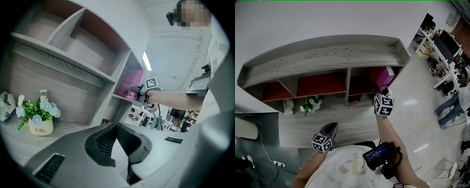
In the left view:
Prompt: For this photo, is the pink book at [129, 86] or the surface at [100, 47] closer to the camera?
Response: The surface at [100, 47]

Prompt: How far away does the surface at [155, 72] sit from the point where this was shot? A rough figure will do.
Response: Roughly 106 inches

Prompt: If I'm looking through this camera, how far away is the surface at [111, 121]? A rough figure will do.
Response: Roughly 21 inches

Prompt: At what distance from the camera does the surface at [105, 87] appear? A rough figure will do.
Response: Roughly 13 inches

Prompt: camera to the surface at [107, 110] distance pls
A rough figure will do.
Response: Roughly 18 inches

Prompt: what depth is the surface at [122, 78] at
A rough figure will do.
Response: Roughly 19 inches

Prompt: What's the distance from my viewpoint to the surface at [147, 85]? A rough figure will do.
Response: Roughly 11 inches

